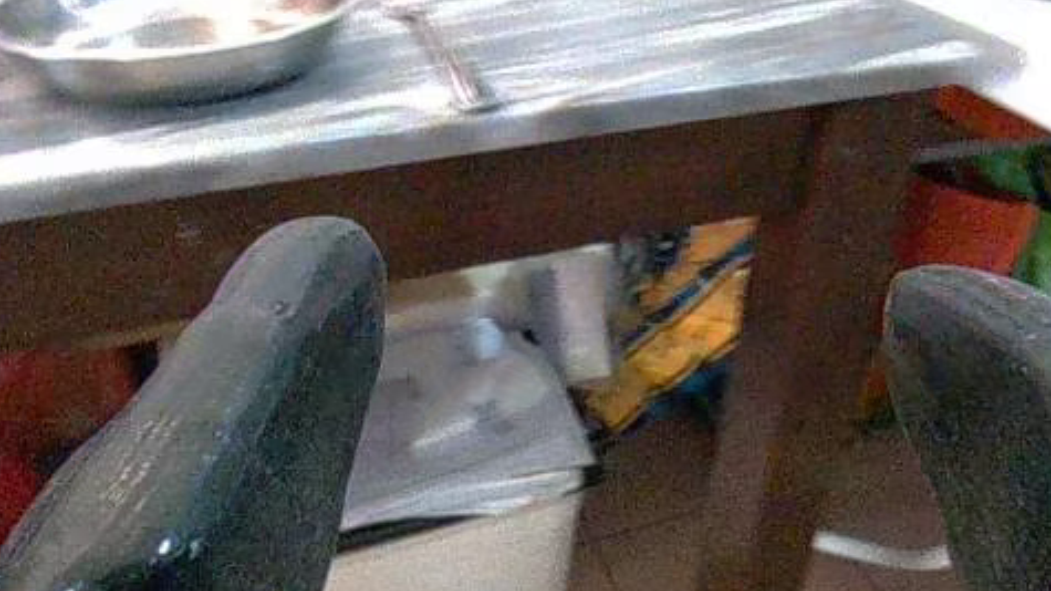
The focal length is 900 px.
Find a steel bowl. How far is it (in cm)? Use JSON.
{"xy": [102, 14], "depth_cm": 43.2}
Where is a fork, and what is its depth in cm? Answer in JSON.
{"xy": [401, 3], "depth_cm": 50.4}
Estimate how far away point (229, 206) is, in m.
0.37
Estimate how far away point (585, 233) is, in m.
0.46
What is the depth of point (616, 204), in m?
0.46
